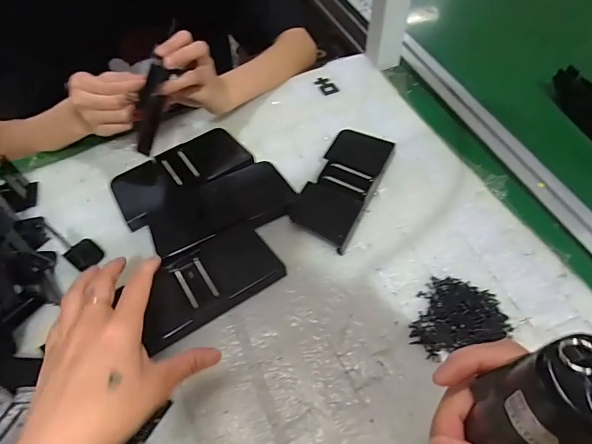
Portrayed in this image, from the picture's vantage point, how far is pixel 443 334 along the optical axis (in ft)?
1.26

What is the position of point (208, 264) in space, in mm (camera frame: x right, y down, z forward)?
(-87, 42, 410)

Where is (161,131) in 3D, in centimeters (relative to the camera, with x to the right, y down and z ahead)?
(-18.7, -12.5, 56.8)

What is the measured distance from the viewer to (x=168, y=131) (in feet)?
1.85

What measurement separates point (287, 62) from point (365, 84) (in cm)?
13.2

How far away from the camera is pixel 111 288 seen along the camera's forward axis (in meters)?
0.32

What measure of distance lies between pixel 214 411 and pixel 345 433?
11.4 cm

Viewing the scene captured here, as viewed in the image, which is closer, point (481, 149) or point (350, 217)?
point (350, 217)

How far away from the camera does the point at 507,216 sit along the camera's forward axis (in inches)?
18.23

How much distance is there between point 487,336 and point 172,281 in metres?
0.30

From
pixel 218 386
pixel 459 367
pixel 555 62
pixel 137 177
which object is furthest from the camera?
pixel 555 62

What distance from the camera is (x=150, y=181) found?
0.48 m

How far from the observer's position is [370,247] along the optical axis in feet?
1.46

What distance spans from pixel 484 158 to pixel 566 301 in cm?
20.1

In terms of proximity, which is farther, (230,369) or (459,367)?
(230,369)

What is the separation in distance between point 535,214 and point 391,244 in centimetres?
17.9

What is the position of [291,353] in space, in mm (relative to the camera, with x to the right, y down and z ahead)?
(-5, 122, 381)

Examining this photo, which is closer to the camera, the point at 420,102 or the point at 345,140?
the point at 345,140

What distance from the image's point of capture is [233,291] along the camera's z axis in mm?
400

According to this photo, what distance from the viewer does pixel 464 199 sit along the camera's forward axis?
474 millimetres

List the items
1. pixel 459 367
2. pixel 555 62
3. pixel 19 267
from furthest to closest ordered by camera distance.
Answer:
pixel 555 62 → pixel 19 267 → pixel 459 367

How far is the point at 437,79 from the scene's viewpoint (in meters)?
0.61

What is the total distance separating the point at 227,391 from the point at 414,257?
0.756 feet
